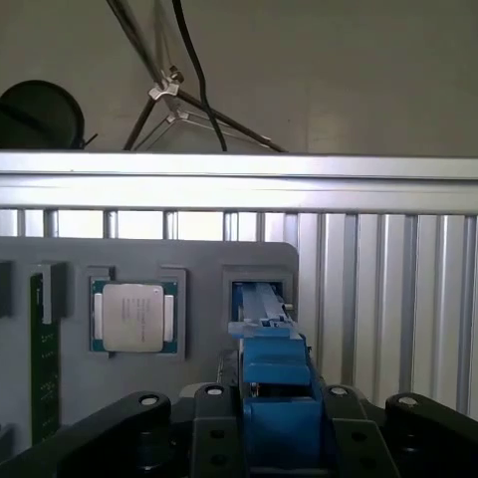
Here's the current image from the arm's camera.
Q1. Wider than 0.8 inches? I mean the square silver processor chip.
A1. yes

